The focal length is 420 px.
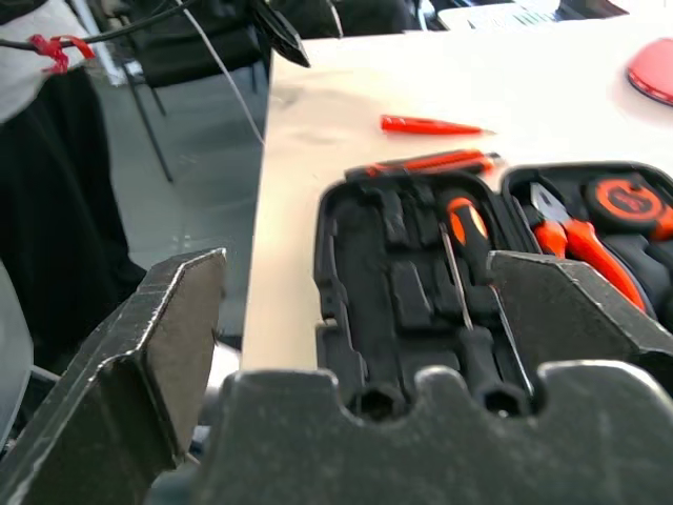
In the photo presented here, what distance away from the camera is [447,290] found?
0.695 ft

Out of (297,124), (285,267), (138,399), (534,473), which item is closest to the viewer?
(534,473)

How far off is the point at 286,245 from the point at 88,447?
0.240 metres

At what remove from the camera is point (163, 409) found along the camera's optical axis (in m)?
0.067

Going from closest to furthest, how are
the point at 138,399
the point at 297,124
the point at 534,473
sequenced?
the point at 534,473 → the point at 138,399 → the point at 297,124

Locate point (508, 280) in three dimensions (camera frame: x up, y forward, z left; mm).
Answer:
(-6, 94, -40)

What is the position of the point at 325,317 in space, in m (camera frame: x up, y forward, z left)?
(-0.031, 0.203, 0.002)

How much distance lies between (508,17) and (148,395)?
3.601 feet

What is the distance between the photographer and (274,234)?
0.995 feet

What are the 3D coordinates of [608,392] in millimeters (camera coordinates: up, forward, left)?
(-17, 49, -33)

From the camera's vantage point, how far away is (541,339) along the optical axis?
0.264 ft

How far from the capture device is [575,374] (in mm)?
52

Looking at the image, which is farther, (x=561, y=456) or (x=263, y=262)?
(x=263, y=262)

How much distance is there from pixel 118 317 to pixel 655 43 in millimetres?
630

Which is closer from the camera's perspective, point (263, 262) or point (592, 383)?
point (592, 383)

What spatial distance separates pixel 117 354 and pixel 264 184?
0.970 feet

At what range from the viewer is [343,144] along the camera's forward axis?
387 mm

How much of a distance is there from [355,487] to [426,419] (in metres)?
0.011

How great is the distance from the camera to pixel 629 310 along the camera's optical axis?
64mm

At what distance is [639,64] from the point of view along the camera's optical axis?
1.483 feet

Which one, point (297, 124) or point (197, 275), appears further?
point (297, 124)

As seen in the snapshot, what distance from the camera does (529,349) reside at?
8.5cm

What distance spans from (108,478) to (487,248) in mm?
206
